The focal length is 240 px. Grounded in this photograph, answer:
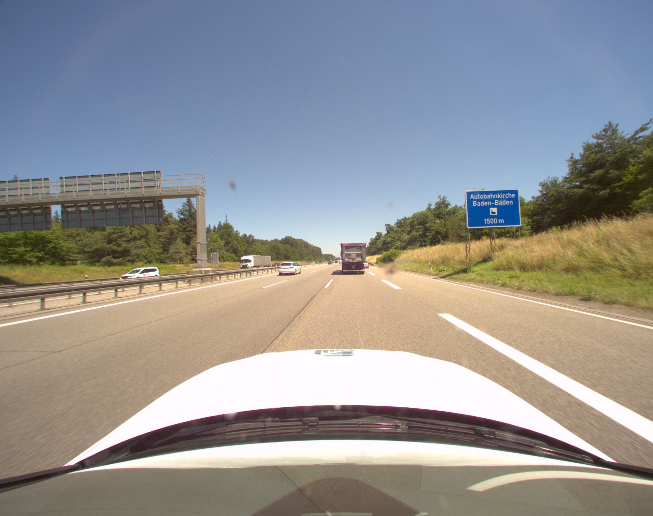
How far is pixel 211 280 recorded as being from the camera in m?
19.3

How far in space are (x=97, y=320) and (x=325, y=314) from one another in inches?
252

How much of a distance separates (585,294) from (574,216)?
40.6m

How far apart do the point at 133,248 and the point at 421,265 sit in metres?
52.3

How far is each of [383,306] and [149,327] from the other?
6.48 meters

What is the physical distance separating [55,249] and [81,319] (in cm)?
5120

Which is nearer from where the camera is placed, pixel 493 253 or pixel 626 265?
pixel 626 265

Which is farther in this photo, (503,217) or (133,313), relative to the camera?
(503,217)

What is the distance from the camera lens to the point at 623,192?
25628mm

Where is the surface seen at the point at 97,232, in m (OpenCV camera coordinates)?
(-43.39, -4.45, 45.39)

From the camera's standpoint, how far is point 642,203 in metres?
17.4

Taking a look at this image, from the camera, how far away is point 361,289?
12.8 meters

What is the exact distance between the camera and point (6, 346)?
15.6ft

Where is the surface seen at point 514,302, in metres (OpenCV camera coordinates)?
(6.18, 1.53, 8.25)

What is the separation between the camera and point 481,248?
2074 centimetres

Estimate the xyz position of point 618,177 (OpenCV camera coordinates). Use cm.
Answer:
(3081, -840, 2619)

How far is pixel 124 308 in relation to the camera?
8.63 m

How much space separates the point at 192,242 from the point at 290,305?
7869cm

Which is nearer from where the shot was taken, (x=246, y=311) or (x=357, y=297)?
(x=246, y=311)

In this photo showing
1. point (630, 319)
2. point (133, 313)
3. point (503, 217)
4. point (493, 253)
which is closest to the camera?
point (630, 319)

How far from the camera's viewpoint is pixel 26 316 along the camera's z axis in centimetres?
763

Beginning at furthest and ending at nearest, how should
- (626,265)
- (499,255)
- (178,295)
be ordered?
(499,255)
(178,295)
(626,265)

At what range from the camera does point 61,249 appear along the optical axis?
3940cm
